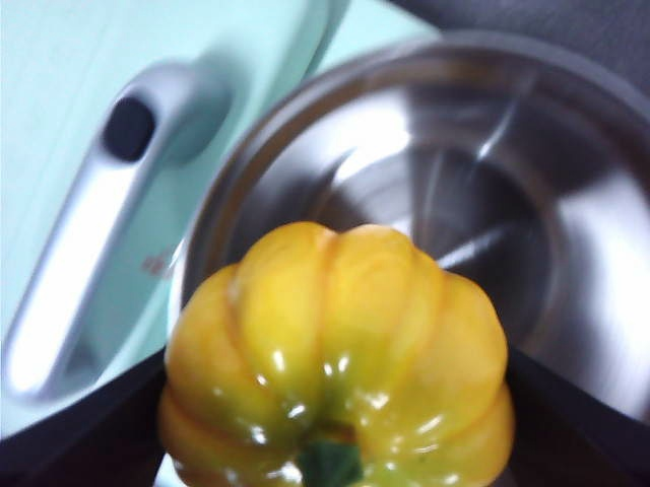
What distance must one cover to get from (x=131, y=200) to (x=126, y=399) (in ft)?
0.281

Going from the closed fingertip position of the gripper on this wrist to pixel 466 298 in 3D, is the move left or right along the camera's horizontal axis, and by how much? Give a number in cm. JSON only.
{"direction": "right", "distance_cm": 2.6}

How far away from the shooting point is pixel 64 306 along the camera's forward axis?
6.54 inches

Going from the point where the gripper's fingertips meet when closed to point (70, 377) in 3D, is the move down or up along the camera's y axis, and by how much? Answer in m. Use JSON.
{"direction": "down", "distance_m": 0.026}

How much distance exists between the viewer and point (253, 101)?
0.193 m

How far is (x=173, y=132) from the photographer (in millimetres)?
152

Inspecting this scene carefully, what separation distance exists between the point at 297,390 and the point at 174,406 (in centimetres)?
2.6

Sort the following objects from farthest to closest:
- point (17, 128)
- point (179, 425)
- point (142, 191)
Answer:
point (17, 128) → point (142, 191) → point (179, 425)

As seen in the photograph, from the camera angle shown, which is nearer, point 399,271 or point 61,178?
point 399,271

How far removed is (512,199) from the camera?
0.660 ft

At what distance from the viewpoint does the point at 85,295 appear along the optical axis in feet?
0.548

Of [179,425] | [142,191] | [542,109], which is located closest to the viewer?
[179,425]

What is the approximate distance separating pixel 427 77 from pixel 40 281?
162 mm

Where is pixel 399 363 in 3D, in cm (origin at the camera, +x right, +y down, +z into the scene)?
(1.1, 2.0, 7.7)

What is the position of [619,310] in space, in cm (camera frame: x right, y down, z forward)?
(12.1, 2.9, 19.5)

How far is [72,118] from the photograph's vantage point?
19.7 centimetres

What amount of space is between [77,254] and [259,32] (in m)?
0.112

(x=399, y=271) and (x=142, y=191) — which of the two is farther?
(x=142, y=191)

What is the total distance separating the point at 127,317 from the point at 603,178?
0.208m

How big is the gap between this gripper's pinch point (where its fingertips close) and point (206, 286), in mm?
43

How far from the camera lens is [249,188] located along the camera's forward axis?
0.178m

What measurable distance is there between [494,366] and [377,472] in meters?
0.028

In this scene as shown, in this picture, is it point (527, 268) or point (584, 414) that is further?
point (527, 268)

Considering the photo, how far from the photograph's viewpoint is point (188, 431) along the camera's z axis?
8.0cm

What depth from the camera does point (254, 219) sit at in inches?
7.14

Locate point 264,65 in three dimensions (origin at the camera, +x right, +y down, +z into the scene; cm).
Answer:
(-2.8, -7.3, 19.1)

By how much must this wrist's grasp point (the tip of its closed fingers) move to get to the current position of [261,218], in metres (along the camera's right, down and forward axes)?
(-0.030, -0.039, 0.060)
